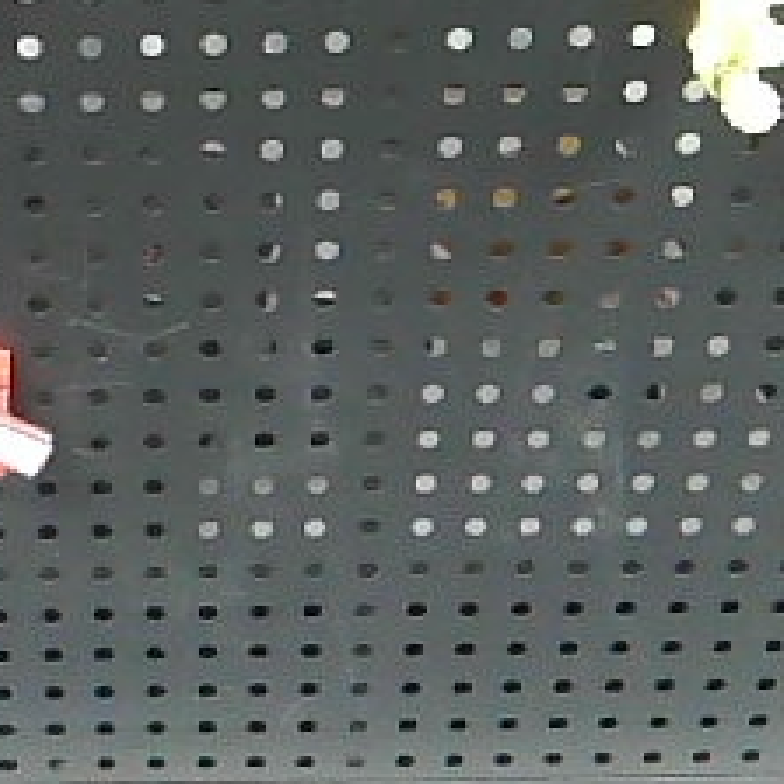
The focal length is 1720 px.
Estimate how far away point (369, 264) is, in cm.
47.3
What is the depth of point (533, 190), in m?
0.460
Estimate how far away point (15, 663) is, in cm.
53.2
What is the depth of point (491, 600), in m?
0.523
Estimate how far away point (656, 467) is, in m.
0.503
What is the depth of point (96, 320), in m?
0.478
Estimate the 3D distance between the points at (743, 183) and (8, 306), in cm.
20.2
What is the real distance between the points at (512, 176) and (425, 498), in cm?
10.7
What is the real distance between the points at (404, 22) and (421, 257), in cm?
7.0
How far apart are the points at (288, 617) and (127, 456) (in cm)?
7.7
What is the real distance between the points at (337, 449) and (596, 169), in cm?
11.1
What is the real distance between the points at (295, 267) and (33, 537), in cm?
11.7
